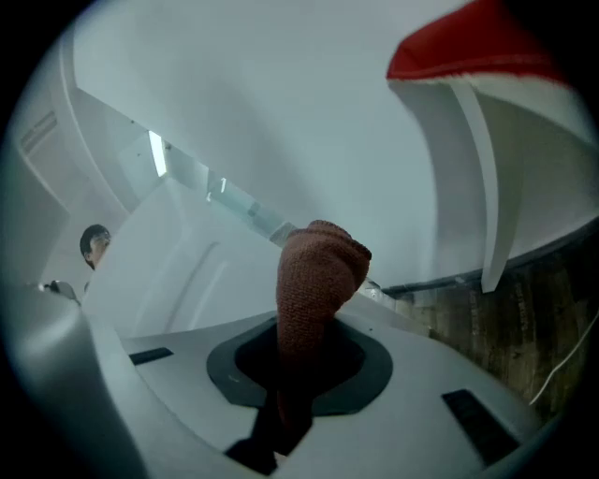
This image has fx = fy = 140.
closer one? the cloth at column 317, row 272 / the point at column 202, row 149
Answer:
the cloth at column 317, row 272
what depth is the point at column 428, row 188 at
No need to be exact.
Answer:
18 centimeters
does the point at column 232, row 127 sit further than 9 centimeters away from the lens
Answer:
yes
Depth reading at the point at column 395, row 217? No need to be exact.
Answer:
26 centimeters
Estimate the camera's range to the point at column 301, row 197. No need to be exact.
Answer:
30 centimeters
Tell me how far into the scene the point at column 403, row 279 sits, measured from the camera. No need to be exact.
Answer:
46 centimeters
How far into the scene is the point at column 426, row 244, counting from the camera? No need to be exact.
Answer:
28 centimeters
